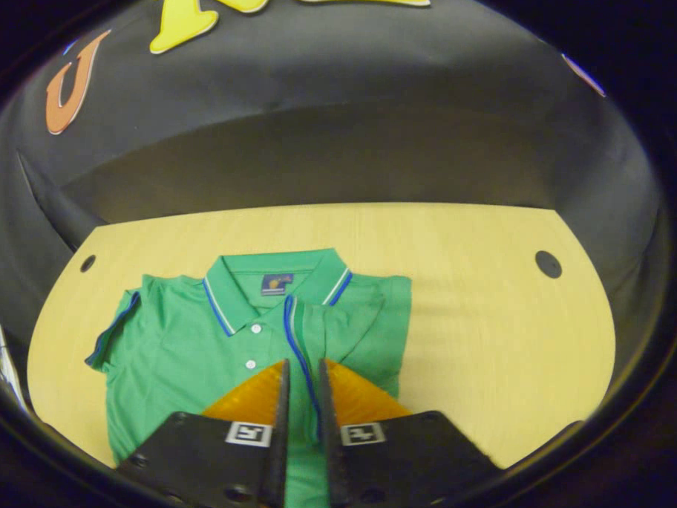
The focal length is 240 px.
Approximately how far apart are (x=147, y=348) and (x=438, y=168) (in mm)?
452

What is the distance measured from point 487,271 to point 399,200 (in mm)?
176

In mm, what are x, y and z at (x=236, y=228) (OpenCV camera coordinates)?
(-157, -46, 340)

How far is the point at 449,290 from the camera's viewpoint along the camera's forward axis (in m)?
0.251

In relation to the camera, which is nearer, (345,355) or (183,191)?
(345,355)

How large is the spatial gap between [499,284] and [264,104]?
37.0cm

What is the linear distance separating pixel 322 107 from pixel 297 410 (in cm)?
34.0

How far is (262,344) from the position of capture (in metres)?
0.209

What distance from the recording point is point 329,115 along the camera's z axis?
0.222 meters

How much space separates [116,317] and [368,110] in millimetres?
428

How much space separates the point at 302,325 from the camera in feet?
0.730

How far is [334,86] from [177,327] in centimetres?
34.9

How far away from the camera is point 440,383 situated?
0.577 ft

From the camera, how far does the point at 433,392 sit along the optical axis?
0.559ft

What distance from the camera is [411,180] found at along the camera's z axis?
1.023ft

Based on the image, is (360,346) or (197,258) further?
(197,258)

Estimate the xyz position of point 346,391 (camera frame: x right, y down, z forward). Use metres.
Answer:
(0.007, 0.079, 0.103)

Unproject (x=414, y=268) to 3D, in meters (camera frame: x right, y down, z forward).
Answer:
(0.093, 0.019, 0.276)

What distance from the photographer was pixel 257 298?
25.2 centimetres

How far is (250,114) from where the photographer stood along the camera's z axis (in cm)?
21.4
